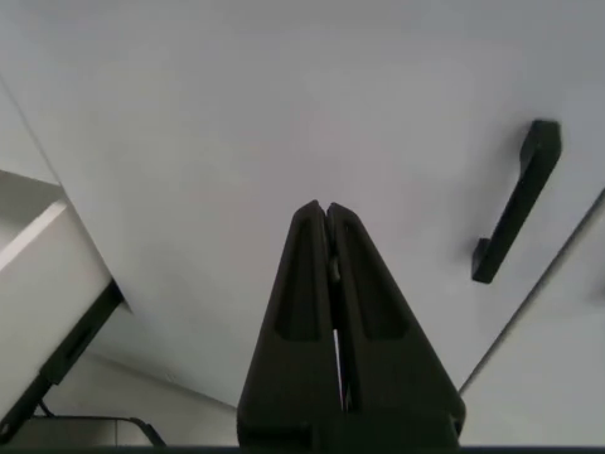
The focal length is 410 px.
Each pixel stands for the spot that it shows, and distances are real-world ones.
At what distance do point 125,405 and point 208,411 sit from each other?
15.3 cm

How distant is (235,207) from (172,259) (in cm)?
12.3

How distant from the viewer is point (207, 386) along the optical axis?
64.7 cm

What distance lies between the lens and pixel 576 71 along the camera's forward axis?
18.0 cm

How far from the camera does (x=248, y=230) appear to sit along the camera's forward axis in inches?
12.99

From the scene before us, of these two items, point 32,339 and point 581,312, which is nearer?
point 581,312

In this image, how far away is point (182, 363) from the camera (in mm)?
609

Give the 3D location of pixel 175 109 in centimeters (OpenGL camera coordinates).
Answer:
(-8.2, 7.6, -26.0)

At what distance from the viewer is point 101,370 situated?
0.768 metres

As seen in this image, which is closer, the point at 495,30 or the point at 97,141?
the point at 495,30

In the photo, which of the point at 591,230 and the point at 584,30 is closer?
the point at 584,30

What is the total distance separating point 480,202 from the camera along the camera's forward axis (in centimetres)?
24.6

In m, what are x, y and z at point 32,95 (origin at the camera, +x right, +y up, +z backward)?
(-0.203, 0.099, -0.297)

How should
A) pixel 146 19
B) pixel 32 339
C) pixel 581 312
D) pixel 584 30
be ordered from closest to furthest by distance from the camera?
pixel 584 30, pixel 146 19, pixel 581 312, pixel 32 339

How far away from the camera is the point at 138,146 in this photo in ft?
0.980

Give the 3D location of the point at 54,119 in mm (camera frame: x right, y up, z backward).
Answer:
(-192, 83, -308)

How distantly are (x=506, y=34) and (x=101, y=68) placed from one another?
9.13 inches

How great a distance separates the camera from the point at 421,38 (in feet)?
0.614

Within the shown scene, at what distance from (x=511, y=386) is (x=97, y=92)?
43.4 centimetres

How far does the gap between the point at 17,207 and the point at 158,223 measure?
1.210ft

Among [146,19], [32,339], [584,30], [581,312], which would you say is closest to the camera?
[584,30]

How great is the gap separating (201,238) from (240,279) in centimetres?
5.8

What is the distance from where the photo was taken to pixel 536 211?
239mm
